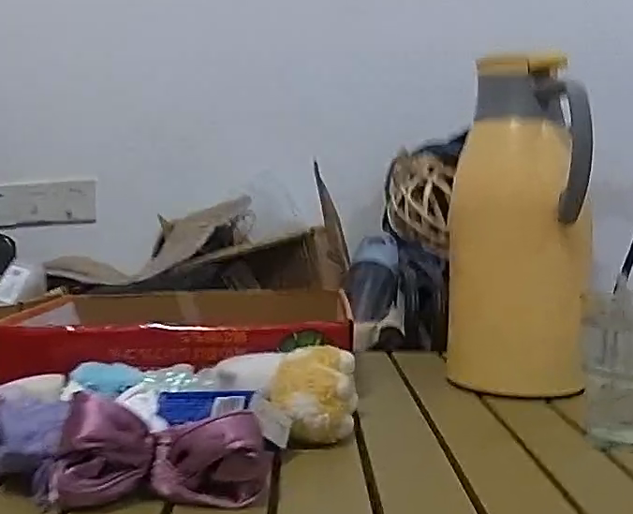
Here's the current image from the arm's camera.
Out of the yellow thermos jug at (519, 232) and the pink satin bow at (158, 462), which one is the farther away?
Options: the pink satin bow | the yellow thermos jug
the yellow thermos jug
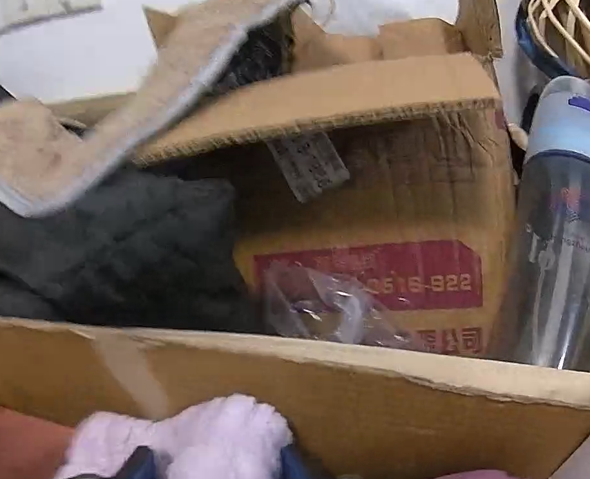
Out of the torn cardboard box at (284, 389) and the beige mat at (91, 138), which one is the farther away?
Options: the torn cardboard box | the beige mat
the beige mat
